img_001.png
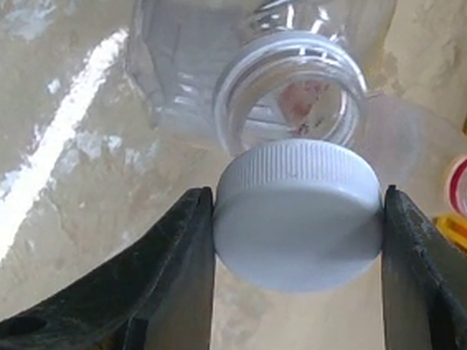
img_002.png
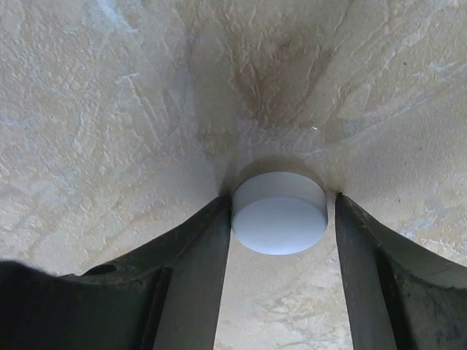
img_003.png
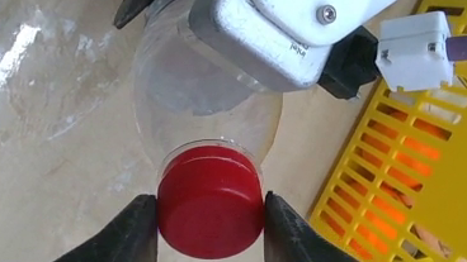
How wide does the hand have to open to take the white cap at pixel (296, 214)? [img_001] Just about 3.6 centimeters.
